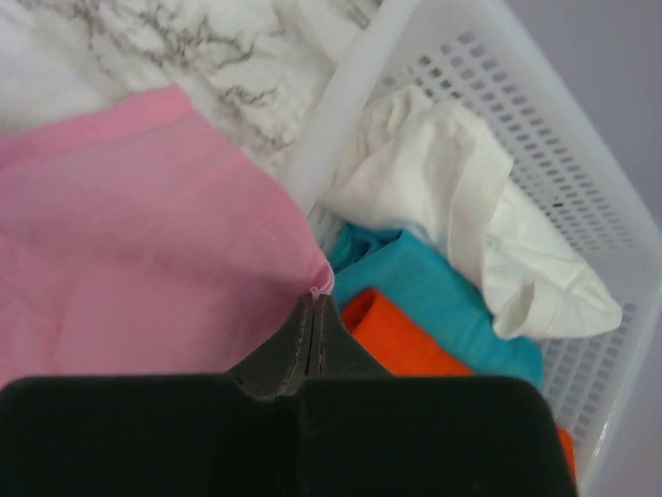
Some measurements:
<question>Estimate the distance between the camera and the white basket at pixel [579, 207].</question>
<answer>approximately 30.6 centimeters</answer>
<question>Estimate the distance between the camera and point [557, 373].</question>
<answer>approximately 36.1 centimeters</answer>
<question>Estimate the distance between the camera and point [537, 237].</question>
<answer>approximately 29.5 centimeters</answer>
